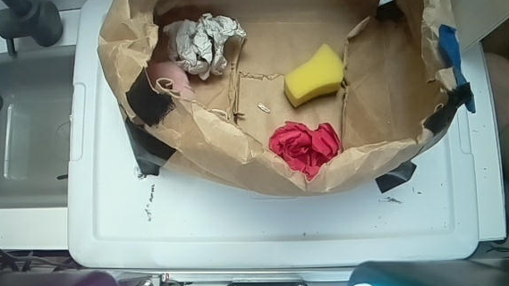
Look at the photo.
**Question:** Jaw opening for the sponge?
**Answer:** 36 mm

**Question:** how far between the sink at [8, 137] and the paper ball at [204, 42]
**Answer:** 253 mm

**Question:** Nearer to camera: the sink, or the paper ball?
**Answer:** The paper ball

**Question:** What is the Euclidean distance between the sponge at [315, 75] and the red wad at [306, 147]?
**Answer:** 68 mm

**Question:** Actual length of the sponge, please.
**Answer:** 59 mm

